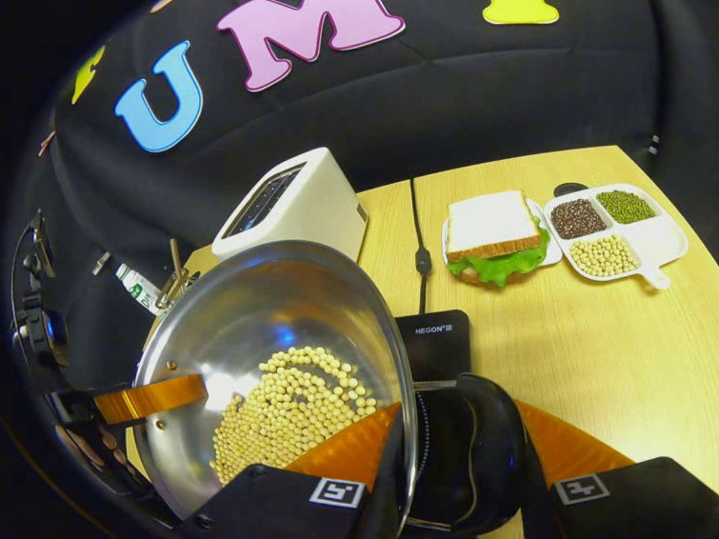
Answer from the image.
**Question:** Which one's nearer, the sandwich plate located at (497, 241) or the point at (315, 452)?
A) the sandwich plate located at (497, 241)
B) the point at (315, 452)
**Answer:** B

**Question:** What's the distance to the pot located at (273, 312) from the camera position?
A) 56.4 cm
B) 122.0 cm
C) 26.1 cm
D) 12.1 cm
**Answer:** C

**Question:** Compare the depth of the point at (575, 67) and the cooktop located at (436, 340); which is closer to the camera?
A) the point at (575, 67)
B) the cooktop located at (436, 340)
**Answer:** B

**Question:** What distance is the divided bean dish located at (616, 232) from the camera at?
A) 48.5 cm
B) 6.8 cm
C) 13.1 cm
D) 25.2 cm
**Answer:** D

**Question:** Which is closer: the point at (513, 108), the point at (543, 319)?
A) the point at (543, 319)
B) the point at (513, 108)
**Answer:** A

